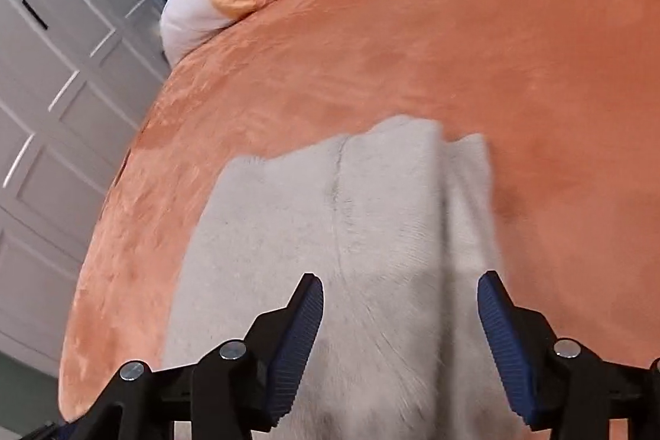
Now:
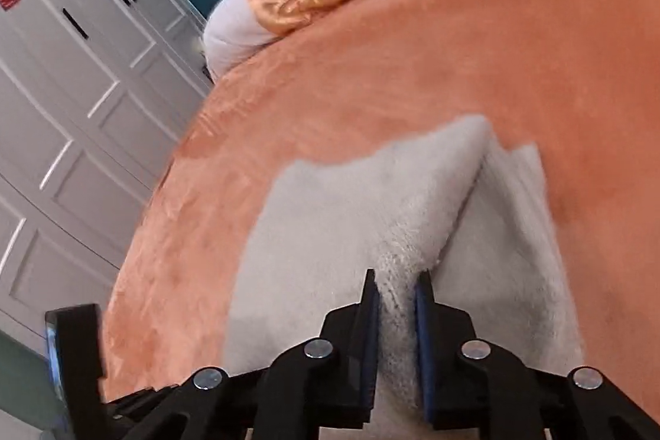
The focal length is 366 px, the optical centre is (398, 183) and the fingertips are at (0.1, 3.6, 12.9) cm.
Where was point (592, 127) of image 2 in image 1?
[545, 117]
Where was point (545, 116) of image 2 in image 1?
[494, 103]
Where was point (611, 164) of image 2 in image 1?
[563, 157]
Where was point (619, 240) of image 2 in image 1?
[568, 238]
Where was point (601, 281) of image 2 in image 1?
[547, 282]
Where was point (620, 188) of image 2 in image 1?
[571, 184]
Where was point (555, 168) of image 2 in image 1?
[503, 160]
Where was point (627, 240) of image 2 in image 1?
[576, 239]
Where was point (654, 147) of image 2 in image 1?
[611, 140]
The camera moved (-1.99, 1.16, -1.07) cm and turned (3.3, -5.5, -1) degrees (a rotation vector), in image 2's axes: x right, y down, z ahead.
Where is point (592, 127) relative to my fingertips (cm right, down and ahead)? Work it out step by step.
In image 1: (545, 117)
Lens distortion: too large to triangulate
Depth ≈ 27.7 cm
Right of the camera ≈ 16.5 cm
Down from the camera ≈ -4.8 cm
From the fingertips = (right, down, depth) − fingertips = (16.5, -4.8, 27.7) − (0.1, 3.6, 12.9) = (16.4, -8.4, 14.8) cm
Between the fingers? no
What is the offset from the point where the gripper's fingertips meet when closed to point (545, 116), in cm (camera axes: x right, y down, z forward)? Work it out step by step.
In image 1: (494, 103)
Lens distortion: too large to triangulate
Depth ≈ 31.5 cm
Right of the camera ≈ 13.5 cm
Down from the camera ≈ -6.3 cm
From the fingertips = (right, down, depth) − fingertips = (13.5, -6.3, 31.5) − (0.1, 3.6, 12.9) = (13.4, -9.9, 18.6) cm
Between the fingers? no
